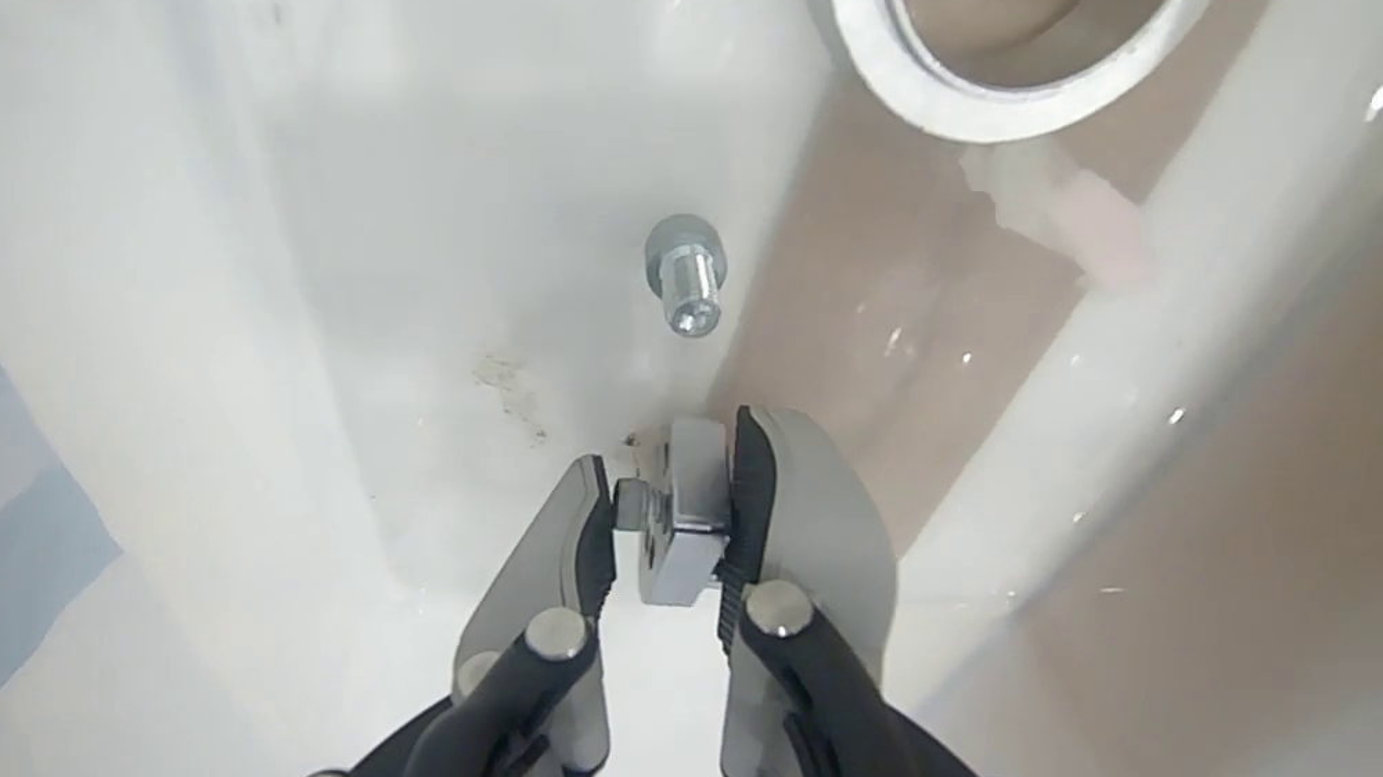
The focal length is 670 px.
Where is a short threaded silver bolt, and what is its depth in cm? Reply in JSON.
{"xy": [685, 292], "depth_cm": 10.4}
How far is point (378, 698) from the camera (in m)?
0.19
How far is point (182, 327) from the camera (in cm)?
10.8
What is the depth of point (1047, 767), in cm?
17.0
